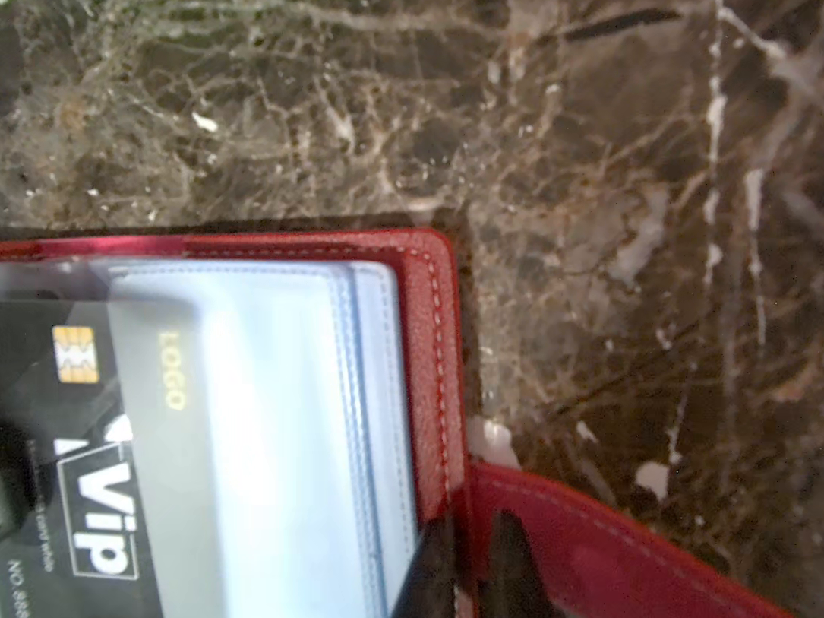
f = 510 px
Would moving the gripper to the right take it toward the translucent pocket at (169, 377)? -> No.
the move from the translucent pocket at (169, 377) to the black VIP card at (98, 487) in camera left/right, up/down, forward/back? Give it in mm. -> 21 millimetres to the left, then 24 millimetres down, then 9 millimetres forward.
